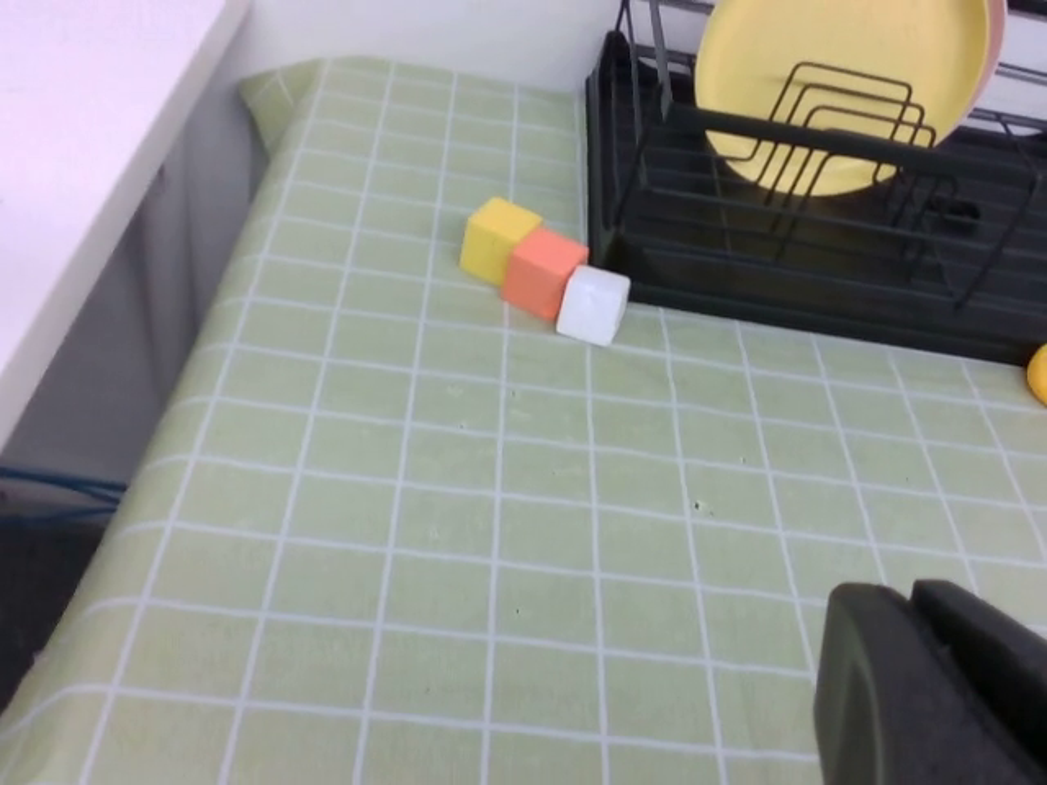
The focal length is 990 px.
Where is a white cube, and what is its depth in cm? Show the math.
Pixel: (597, 293)
Edges: (584, 339), (603, 270)
Span in the image = sqrt((603 - 584)**2 + (339 - 270)**2) = 72 px
Actual span ~ 4.0 cm
Depth = focal length * actual span / span in the image = 990 * 4.0 / 72 = 55.0 cm
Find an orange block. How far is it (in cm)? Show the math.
Pixel: (543, 260)
Edges: (523, 307), (559, 235)
Span in the image = sqrt((559 - 523)**2 + (307 - 235)**2) = 80 px
Actual span ~ 4.6 cm
Depth = focal length * actual span / span in the image = 990 * 4.6 / 80 = 56.9 cm
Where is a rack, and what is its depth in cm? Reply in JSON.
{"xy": [928, 257], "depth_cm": 64.4}
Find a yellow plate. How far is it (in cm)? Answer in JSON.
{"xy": [928, 44], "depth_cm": 66.1}
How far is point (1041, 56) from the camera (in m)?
0.74
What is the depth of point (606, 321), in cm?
55.5
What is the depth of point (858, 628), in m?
0.10
